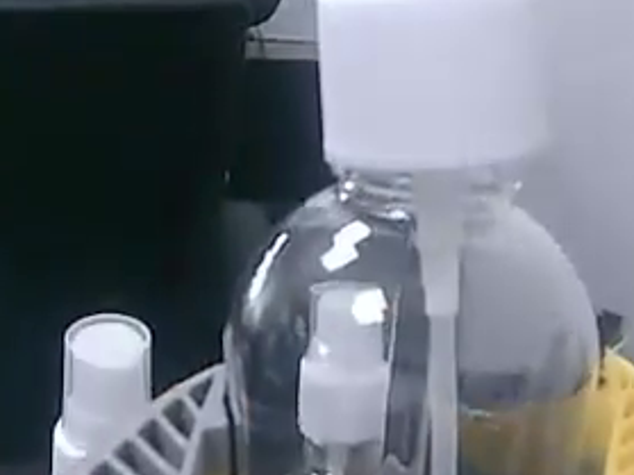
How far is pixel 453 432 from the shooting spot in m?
0.103

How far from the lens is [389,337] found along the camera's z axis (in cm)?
10.4

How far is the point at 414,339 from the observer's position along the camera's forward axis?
0.337 feet

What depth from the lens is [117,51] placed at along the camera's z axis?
613mm

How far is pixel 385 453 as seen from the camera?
0.344ft

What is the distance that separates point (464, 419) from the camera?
0.340 feet
